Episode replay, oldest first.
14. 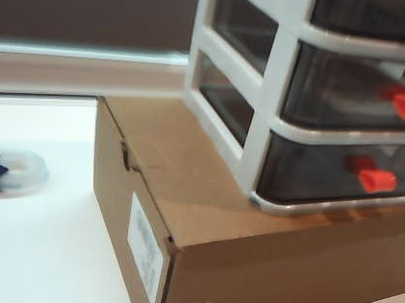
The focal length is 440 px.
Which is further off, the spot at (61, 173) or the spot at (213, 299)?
It's the spot at (61, 173).
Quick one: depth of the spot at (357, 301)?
Close to 0.325 m.
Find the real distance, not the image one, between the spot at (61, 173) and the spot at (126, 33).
Roughly 0.298 m in a straight line.
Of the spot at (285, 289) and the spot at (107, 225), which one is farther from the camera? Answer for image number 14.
The spot at (107, 225) is more distant.
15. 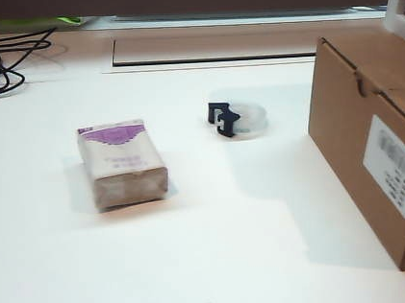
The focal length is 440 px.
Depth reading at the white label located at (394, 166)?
The white label located at (394, 166) sits about 0.257 m away.
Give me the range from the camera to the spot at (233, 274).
0.266 m or so.
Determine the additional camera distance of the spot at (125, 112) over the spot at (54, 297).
Estimated 0.186 m.
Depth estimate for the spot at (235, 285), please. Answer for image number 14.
Roughly 0.257 m.
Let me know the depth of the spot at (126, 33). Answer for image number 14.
0.640 m or so.
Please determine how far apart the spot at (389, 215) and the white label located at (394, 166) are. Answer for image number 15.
It's about 0.034 m.
